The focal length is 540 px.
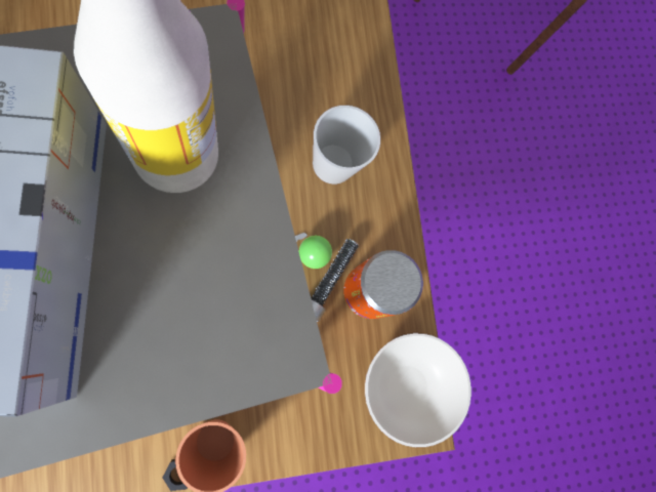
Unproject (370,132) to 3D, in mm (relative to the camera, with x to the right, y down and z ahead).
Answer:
(53, -141, 677)

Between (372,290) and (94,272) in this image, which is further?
(372,290)

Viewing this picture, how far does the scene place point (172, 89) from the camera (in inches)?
9.62

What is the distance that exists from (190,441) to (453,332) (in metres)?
1.090

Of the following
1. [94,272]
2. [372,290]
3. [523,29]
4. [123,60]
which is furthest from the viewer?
[523,29]

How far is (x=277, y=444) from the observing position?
26.46 inches

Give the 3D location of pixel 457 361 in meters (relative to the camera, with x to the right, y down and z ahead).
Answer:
(0.163, 0.145, 0.682)

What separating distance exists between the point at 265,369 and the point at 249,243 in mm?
88

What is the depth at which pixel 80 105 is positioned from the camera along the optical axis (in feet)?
1.055

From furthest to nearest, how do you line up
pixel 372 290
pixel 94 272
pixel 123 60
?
pixel 372 290
pixel 94 272
pixel 123 60

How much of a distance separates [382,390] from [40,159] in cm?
52.9

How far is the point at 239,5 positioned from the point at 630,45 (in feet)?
6.134

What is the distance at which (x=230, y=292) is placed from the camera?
37.6 centimetres

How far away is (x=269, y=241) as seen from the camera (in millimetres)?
387

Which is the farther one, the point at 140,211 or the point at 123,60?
the point at 140,211

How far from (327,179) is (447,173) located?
3.290 ft

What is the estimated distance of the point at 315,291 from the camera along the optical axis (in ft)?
2.296

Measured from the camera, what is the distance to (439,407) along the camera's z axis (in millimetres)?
699

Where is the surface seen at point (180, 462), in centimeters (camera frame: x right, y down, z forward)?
(-15.2, 22.5, 56.3)

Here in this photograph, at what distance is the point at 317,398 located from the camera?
690 mm

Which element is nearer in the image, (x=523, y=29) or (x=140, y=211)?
(x=140, y=211)

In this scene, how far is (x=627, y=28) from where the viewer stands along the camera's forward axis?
1.857 meters

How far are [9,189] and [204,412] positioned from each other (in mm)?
181
